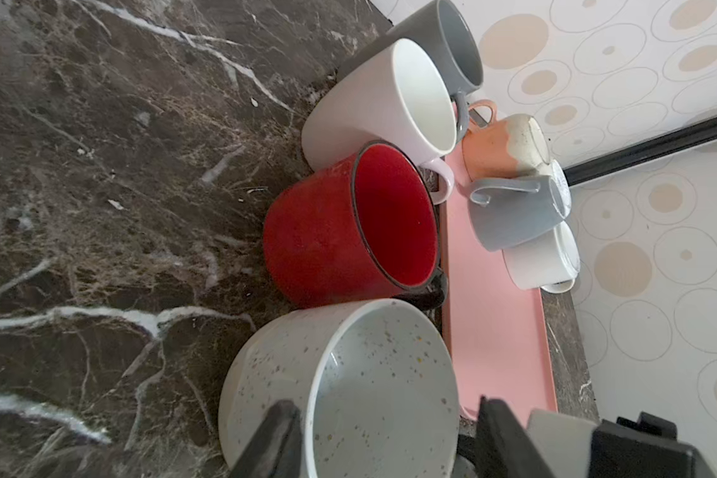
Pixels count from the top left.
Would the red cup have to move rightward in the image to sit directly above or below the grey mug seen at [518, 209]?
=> Yes
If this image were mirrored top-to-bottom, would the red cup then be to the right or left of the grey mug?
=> Left
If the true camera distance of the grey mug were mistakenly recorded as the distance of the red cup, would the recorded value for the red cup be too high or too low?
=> Too high
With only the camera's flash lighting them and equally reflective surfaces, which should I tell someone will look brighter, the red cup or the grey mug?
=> The red cup
